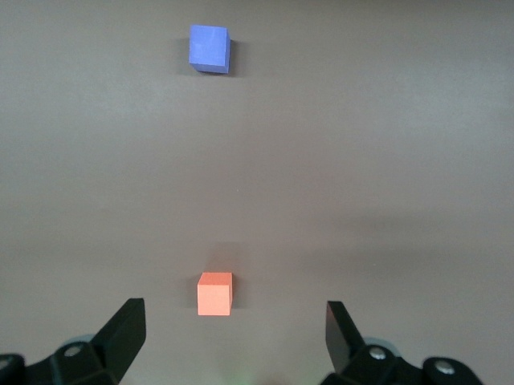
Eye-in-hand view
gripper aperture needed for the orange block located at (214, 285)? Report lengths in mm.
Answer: About 64 mm.
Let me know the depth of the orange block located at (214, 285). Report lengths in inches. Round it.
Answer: That's 23 in.
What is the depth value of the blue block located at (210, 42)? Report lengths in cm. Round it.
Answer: Around 50 cm.
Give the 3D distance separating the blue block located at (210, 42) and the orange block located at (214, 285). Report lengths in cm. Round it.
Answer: The distance is about 43 cm.
